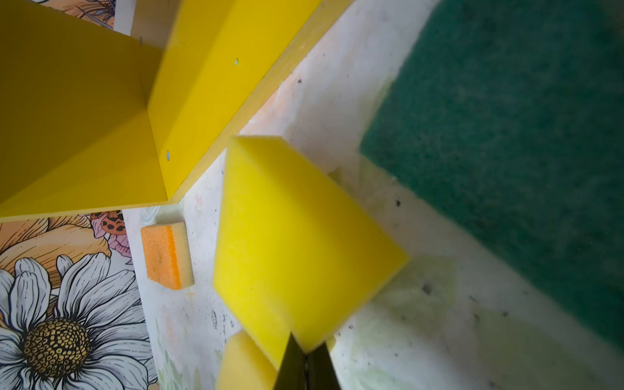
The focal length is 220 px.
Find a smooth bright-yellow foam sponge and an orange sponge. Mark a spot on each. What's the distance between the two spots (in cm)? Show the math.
Smooth bright-yellow foam sponge: pixel (248, 371), depth ~ 13.8 cm
Orange sponge: pixel (165, 241), depth ~ 24.0 cm
Offset across the image ~ 13.2 cm
Depth offset = 24.0 - 13.8 = 10.2 cm
Total distance = sqrt(offset across the image**2 + depth offset**2) = sqrt(13.2**2 + 10.2**2) = 16.7 cm
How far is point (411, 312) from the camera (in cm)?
9.1
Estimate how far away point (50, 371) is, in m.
0.393
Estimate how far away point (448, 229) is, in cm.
7.9
